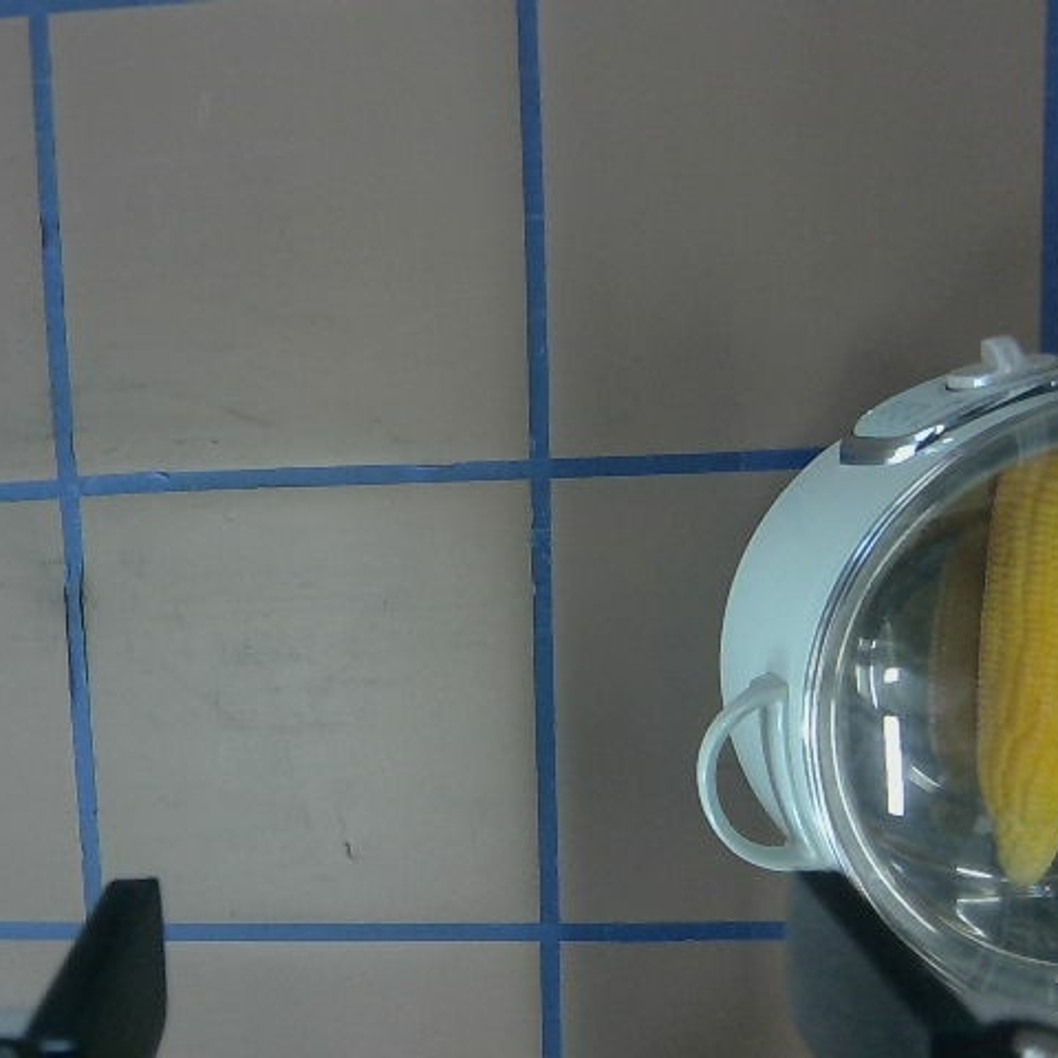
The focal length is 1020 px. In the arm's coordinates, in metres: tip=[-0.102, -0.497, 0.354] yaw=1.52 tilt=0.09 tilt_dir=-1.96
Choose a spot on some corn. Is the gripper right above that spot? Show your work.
Corn: pixel (1034, 574)
Where the gripper would land: (474, 593)
Error right in the picture ≈ 0.222 m
Error up in the picture ≈ 0.019 m
Picture right, in the arm's axes = (cos(yaw), sin(yaw)) = (cos(1.52), sin(1.52)) = (0.051, 0.999)
Picture up, in the arm's axes = (-sin(yaw), cos(yaw)) = (-0.999, 0.051)
Move = error right × picture right + error up × picture up = 0.222 × (0.051, 0.999) + 0.019 × (-0.999, 0.051) = (-0.008, 0.223) m
Target = tip + move = (-0.102, -0.497) + (-0.008, 0.223) = (-0.110, -0.274) m
Length of the move = √((-0.008)² + 0.223²) = 0.223 m
Lined up (within 0.02 m)? 0.223 ≥ 0.02, so no
